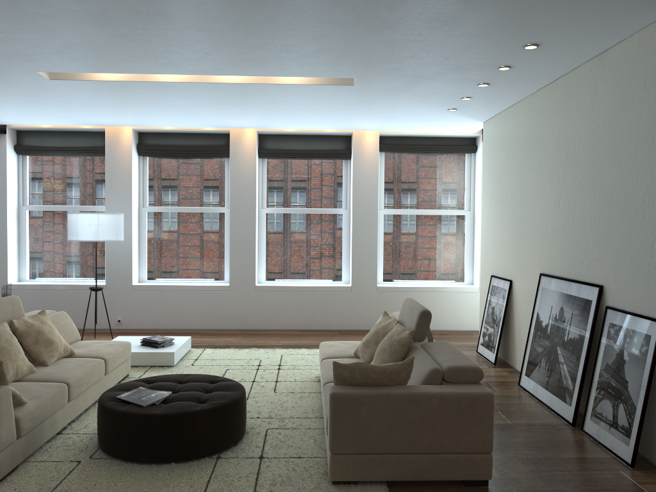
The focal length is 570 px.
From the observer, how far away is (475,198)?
892cm

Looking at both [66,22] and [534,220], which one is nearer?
[66,22]

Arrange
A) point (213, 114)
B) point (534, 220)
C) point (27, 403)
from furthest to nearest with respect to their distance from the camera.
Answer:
point (213, 114), point (534, 220), point (27, 403)

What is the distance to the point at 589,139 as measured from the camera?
4.75m

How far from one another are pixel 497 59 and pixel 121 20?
2.97 meters

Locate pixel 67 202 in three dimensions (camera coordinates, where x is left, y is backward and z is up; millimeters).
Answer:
(4037, -8806, 680)

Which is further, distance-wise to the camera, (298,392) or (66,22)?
(298,392)

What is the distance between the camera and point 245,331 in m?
8.48

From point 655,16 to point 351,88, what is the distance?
9.27 ft

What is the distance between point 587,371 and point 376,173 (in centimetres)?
463

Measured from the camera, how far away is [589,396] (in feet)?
14.5

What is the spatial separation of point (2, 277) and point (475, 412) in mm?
7618

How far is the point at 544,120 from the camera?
223 inches

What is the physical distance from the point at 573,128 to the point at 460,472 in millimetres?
3206

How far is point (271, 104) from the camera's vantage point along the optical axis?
661 cm

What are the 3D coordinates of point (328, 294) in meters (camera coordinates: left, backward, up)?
(0.00, -8.62, -0.73)

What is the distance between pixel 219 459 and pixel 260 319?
15.8ft

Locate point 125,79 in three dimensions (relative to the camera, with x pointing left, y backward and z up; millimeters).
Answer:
(2005, -5618, 1644)

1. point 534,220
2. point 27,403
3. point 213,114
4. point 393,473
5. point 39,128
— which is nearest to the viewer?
point 393,473

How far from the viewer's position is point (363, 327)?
8.66 meters

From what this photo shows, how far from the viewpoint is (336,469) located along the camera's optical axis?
11.2 feet

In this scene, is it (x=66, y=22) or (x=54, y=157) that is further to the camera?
(x=54, y=157)

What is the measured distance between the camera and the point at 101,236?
7.30 m
